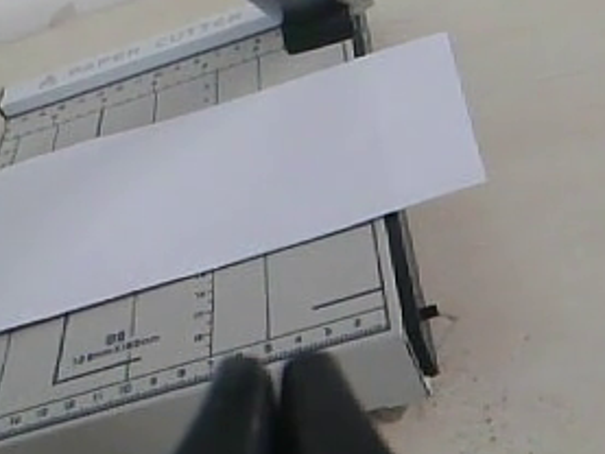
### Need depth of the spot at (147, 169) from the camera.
about 443 mm

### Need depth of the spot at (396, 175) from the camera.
about 383 mm

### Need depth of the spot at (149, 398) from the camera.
about 349 mm

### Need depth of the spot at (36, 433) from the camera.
about 357 mm

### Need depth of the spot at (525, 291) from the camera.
about 378 mm

